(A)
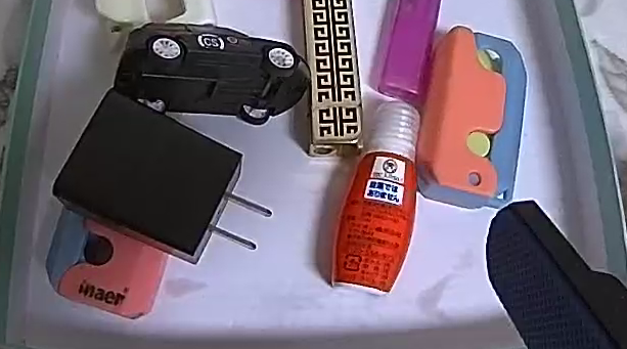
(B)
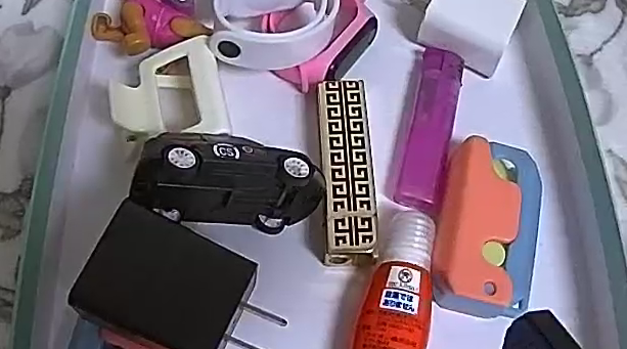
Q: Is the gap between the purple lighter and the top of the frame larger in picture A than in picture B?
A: no
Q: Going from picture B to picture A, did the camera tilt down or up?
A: down
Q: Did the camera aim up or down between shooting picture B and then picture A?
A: down
